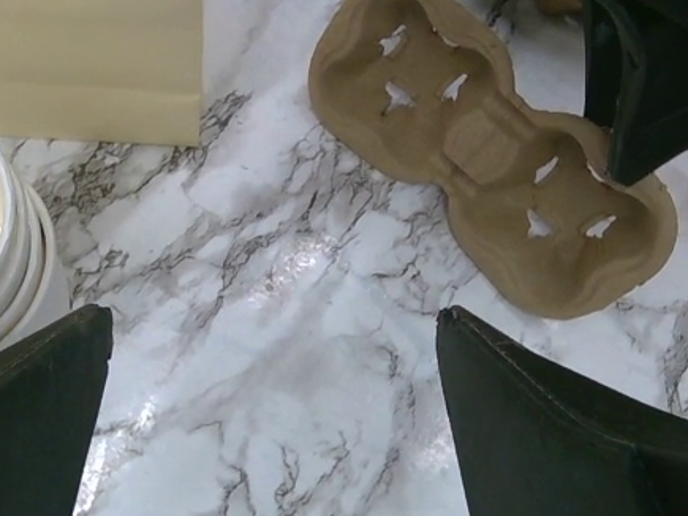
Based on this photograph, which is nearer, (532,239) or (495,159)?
(495,159)

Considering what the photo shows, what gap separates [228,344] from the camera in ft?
1.09

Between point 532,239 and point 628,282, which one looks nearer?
point 628,282

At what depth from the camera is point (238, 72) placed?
37.8 centimetres

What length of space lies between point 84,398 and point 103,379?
1.4 cm

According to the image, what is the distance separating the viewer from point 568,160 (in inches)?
13.95

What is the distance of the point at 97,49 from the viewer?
26.5 centimetres

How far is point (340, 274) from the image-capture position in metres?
0.36

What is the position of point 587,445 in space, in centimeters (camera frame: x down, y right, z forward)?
(2.2, 2.9, 7.6)

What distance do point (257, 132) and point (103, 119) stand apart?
0.09 metres

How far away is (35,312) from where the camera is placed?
0.708 ft

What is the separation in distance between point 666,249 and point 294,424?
20.7 cm

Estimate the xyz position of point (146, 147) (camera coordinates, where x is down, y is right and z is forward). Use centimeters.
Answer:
(-6.4, -11.5, 35.2)

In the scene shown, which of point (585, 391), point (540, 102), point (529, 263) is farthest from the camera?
point (540, 102)

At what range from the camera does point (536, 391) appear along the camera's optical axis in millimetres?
95

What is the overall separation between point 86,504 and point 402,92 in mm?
290

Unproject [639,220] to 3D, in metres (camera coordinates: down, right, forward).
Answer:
(-0.019, 0.150, 0.326)

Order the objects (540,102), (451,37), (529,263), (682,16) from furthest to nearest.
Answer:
(540,102) → (529,263) → (451,37) → (682,16)

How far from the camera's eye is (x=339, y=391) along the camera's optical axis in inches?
13.39

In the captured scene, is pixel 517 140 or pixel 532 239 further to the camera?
pixel 532 239

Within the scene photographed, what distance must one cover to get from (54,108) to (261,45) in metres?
0.14

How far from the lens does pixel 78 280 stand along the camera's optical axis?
325 mm

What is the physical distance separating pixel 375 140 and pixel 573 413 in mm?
299
